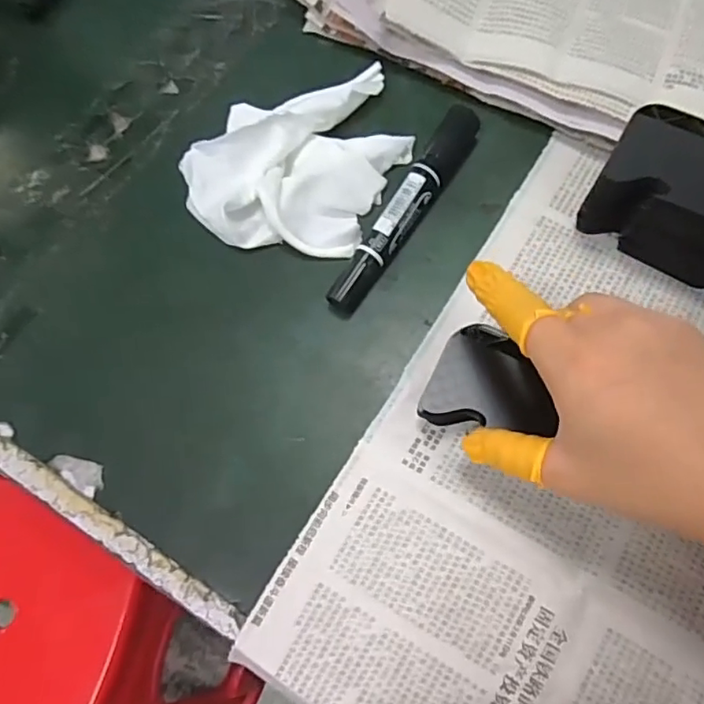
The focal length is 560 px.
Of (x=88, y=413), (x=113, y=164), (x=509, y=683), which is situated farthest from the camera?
(x=113, y=164)

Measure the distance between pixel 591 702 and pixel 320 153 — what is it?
315 millimetres

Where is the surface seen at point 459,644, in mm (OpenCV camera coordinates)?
(50, 136, 253)

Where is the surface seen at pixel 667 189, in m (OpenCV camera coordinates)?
(0.156, -0.080, 0.268)

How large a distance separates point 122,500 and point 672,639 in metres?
0.274

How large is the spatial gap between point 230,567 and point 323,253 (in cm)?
17.2

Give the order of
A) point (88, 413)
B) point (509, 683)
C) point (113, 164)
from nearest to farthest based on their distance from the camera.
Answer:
point (509, 683) → point (88, 413) → point (113, 164)

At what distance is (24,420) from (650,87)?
395mm

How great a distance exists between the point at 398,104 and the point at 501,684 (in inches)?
12.99

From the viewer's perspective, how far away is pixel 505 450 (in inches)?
9.22

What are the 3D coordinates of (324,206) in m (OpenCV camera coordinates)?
(-0.014, -0.083, 0.334)

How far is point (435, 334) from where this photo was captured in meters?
0.307

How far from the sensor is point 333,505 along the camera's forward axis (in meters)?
0.282

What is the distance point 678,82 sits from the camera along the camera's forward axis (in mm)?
320

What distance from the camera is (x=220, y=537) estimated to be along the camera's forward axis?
11.18 inches

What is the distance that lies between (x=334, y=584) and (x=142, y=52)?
1.164ft

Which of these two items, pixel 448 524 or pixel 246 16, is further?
pixel 246 16

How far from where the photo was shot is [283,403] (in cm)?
30.7

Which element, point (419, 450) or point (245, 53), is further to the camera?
point (245, 53)

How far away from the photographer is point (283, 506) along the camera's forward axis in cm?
28.3

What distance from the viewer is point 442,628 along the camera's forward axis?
0.256 m

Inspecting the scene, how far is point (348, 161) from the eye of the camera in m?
0.332

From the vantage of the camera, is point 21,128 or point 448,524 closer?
point 448,524
